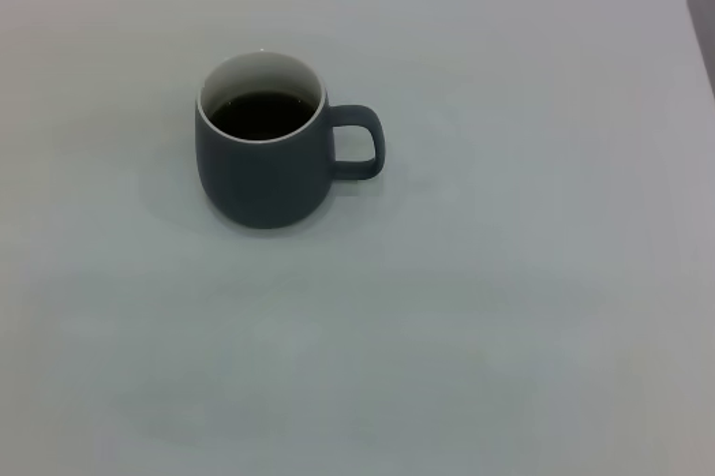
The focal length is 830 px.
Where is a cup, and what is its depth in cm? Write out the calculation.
Location: (269, 169)
Edge pixels: (234, 57), (320, 203)
Span in pixels = √((320 − 234)² + (203 − 57)²) = 169 px
True span ≈ 12.2 cm
Distance from the camera = focal length × true span ÷ span in pixels = 830 × 12.2 ÷ 169 = 59.9 cm
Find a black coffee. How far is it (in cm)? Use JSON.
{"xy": [254, 116], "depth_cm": 60.0}
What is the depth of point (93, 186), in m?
0.676
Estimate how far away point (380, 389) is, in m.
0.590
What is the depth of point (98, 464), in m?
0.560
